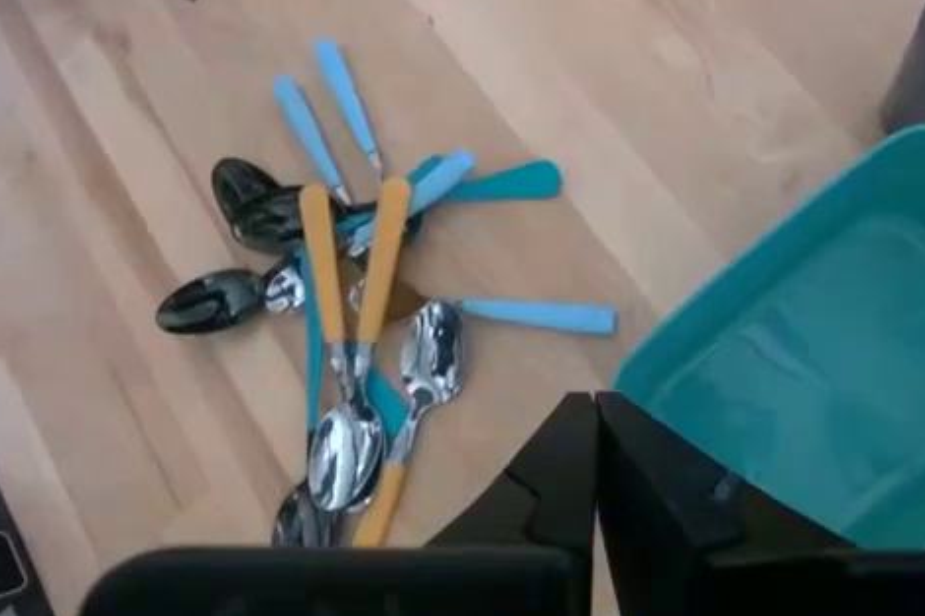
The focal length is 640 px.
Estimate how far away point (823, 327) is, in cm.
33.3
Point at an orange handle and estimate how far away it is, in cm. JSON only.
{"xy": [313, 197], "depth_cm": 38.5}
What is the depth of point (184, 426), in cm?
40.6
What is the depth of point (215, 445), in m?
0.40
